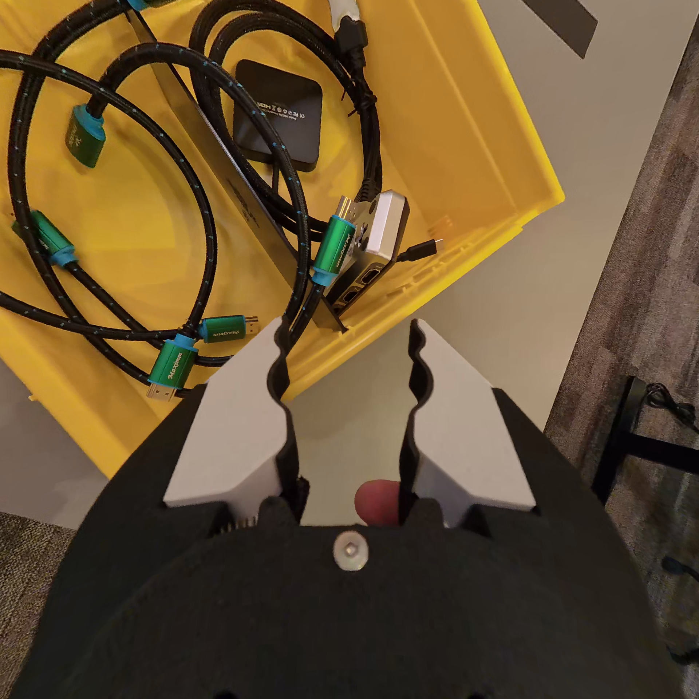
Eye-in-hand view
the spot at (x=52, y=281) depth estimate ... 163 mm
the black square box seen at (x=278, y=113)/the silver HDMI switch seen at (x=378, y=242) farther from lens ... The black square box
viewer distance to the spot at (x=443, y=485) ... 66 mm
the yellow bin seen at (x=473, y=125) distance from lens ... 179 mm
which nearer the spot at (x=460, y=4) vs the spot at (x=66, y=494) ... The spot at (x=460, y=4)
